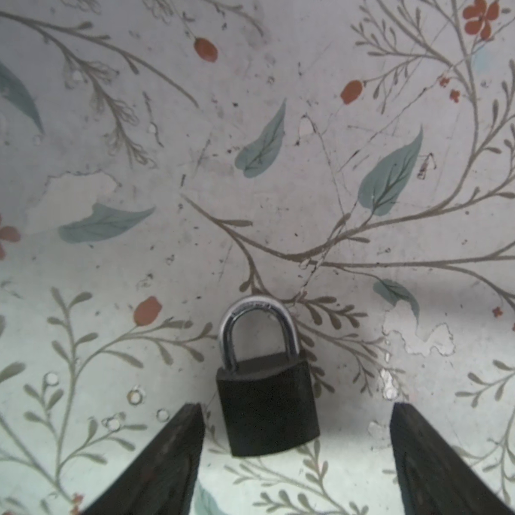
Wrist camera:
Best lateral move for the gripper to line up with the silver shackle at pixel <254, 303>: left.
Toward the dark padlock at pixel <265, 385>, the silver shackle at pixel <254, 303> must move in the image in this vertical direction: down.
